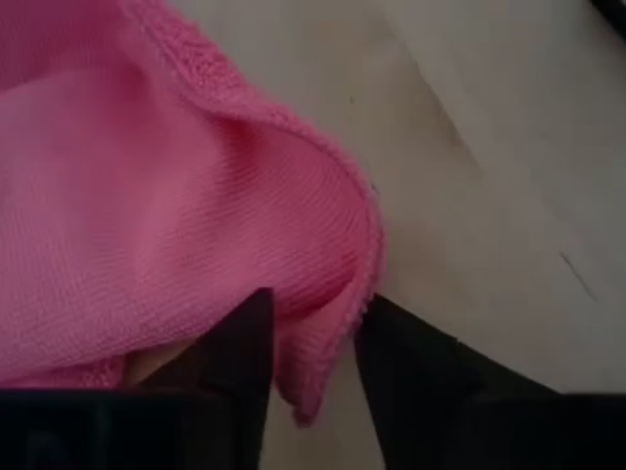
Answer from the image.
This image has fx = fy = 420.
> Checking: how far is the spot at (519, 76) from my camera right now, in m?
~0.142 meters
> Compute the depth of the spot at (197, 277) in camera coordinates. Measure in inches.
~4.4 inches
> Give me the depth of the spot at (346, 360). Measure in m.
~0.121 meters
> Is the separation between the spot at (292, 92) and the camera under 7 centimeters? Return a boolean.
False
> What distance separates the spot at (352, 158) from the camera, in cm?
~14.2 centimeters
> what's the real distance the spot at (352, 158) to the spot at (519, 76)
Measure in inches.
~2.4 inches
